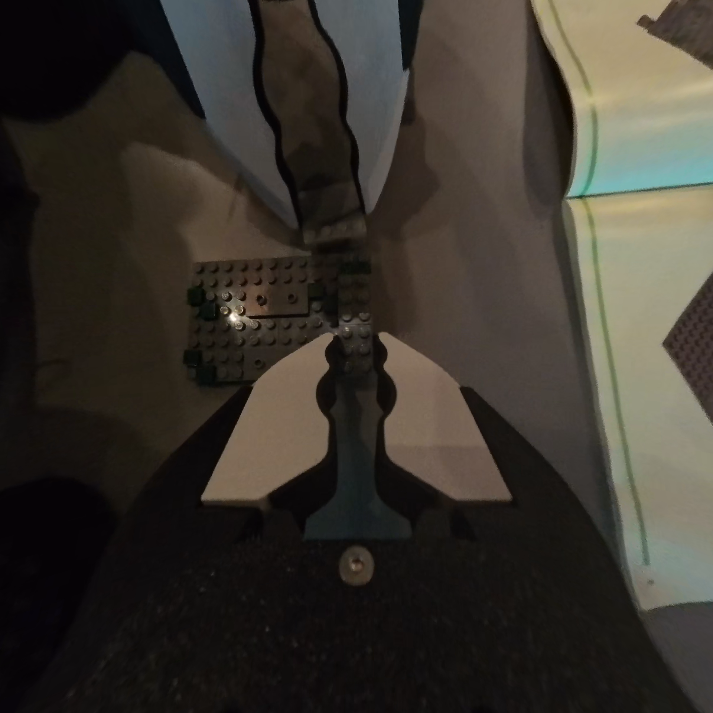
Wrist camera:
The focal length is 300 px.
What's the depth of point 513,372 in this frame?
Options: 310 millimeters | 152 millimeters

152 millimeters

Depth of point 591,129 from the viewer?
Options: 77 millimeters | 145 millimeters

145 millimeters

How long would a straight line from point 591,129 to point 513,372 be?
Options: 123 millimeters | 241 millimeters | 473 millimeters | 925 millimeters

123 millimeters

Is point 35,338 nearer to the point the photo was taken from than point 15,567?
Options: No | Yes

No

How far off is point 35,338 from point 161,338?
Options: 33 millimeters | 15 millimeters | 159 millimeters | 73 millimeters

73 millimeters

Distance from camera to point 161,338: does it exceed 100 millimeters?
Options: No | Yes

Yes

